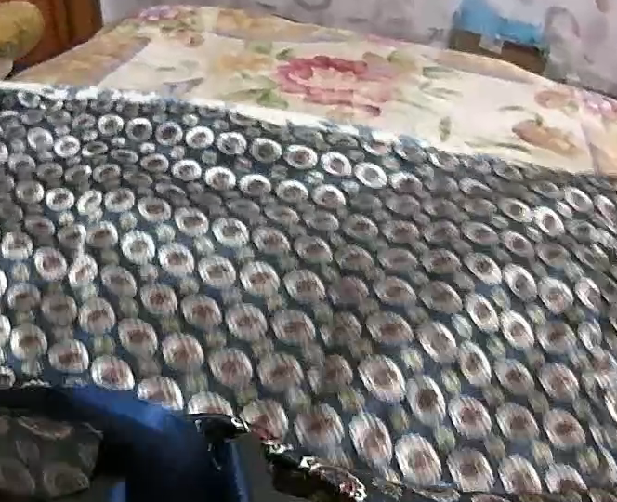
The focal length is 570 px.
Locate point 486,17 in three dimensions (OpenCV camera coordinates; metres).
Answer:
(0.650, -0.804, 1.814)

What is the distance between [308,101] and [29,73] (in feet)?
1.820

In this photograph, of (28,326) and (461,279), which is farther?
(461,279)

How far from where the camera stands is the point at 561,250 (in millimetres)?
266

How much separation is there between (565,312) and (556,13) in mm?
1932

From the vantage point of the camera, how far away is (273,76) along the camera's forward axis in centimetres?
117.4

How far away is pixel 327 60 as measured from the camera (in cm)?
127.4

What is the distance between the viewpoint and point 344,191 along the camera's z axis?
11.99 inches

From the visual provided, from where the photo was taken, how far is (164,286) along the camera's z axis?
0.241 m

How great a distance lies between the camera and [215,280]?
0.814 ft

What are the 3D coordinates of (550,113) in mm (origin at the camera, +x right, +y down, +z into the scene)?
(542, -301, 1156)

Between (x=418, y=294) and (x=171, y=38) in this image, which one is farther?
(x=171, y=38)

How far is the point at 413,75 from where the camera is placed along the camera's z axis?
4.087 feet

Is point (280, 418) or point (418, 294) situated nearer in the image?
point (280, 418)

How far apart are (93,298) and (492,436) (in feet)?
0.562

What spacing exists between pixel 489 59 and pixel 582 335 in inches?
51.65

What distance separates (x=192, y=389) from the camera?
201 mm

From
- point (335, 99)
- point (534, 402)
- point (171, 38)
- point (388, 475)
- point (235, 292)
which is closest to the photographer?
point (388, 475)

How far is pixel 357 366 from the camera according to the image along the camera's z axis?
0.217 m

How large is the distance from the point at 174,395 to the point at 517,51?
182.6 centimetres

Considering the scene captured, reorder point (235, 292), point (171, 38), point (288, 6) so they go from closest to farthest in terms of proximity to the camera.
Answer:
point (235, 292) → point (171, 38) → point (288, 6)

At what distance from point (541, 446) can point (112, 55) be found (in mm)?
1199

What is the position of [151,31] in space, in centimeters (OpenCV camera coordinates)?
(-36.3, -55.1, 130.7)
